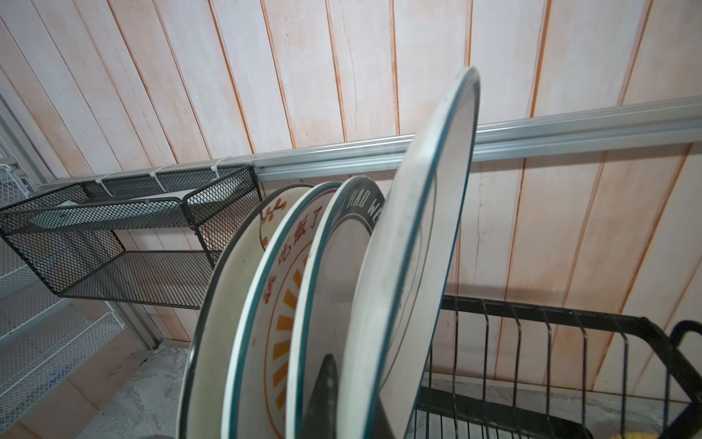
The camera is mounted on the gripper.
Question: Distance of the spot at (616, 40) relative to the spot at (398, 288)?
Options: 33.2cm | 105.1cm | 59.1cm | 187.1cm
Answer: 33.2cm

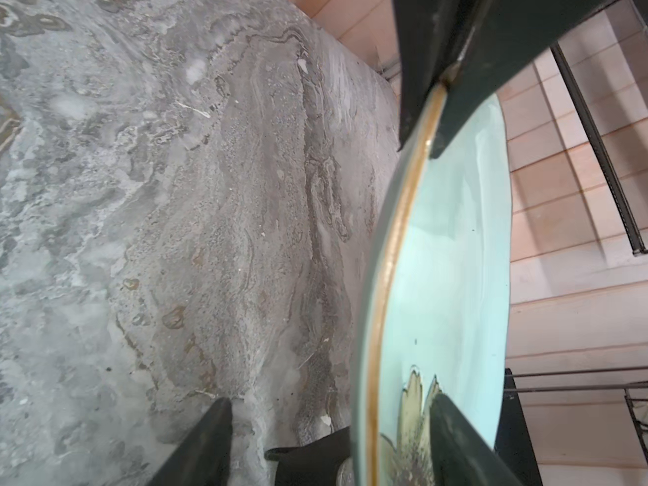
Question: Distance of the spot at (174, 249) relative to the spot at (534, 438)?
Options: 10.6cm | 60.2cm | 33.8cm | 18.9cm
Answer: 60.2cm

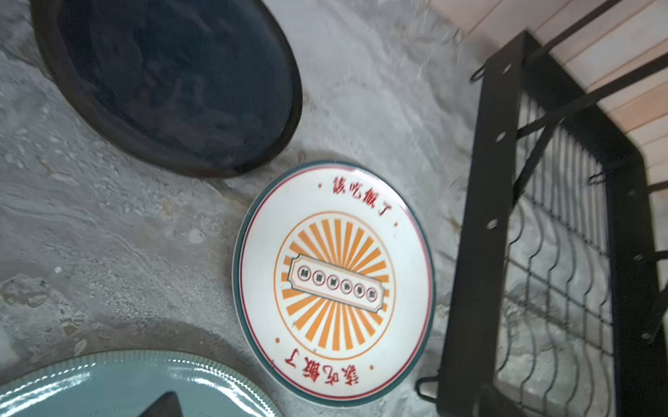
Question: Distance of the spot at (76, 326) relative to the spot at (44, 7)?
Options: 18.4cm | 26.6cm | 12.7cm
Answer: 18.4cm

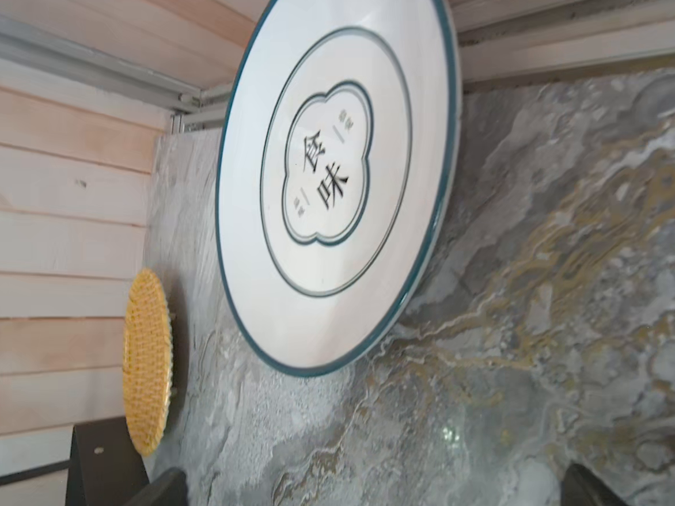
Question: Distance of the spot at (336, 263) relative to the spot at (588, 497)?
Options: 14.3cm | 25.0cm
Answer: 14.3cm

